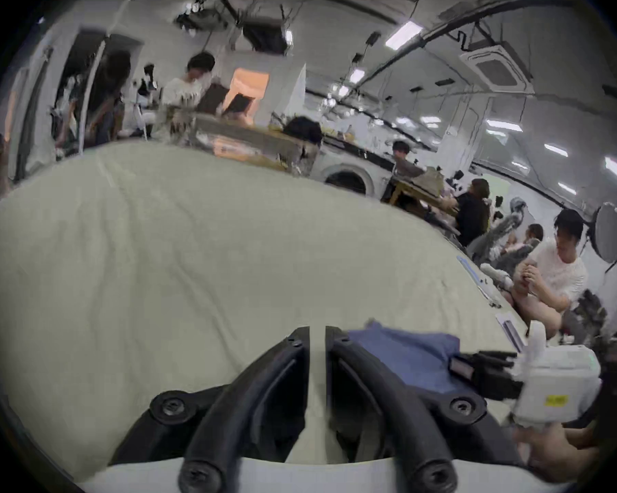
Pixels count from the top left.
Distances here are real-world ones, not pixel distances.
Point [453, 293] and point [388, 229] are 0.250 metres apart.
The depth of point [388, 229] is 0.500 metres.
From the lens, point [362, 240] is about 0.380 metres away.
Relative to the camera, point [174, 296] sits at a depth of 0.155 metres.
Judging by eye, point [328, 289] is 0.242 metres from the camera.
